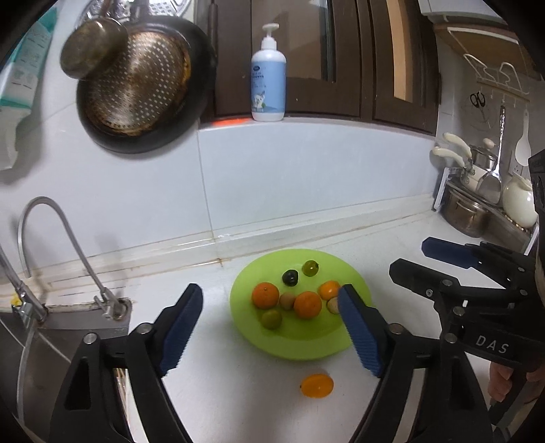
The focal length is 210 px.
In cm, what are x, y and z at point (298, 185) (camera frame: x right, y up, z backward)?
(5.4, 8.6, -38.9)

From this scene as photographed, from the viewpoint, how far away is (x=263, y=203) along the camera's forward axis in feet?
1.267

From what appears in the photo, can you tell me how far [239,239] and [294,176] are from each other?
0.156 metres

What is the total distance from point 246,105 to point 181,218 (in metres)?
0.238

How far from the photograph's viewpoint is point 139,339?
0.209 ft

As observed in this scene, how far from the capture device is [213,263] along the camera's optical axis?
39.6cm

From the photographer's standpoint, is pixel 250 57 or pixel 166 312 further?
pixel 250 57

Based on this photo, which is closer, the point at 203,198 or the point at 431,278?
the point at 431,278

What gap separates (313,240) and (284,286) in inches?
5.88

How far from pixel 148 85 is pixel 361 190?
0.457m

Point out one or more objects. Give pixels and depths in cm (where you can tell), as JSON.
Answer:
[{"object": "soap bottle", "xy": [268, 75], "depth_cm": 26.6}, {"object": "lime green plate", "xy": [300, 341], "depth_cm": 24.6}, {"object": "pan", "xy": [143, 85], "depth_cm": 18.2}, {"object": "loose orange fruit", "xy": [317, 385], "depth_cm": 18.0}, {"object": "curved faucet", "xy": [73, 241]}]

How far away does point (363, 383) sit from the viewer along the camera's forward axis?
0.633 feet

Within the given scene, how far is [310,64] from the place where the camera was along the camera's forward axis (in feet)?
1.101

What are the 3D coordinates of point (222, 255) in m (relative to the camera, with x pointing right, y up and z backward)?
(-0.093, -0.048, -0.399)

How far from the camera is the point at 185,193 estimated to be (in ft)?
1.074

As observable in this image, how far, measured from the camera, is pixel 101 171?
0.822 ft

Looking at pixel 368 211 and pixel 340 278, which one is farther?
pixel 368 211

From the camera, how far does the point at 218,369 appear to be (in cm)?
22.1
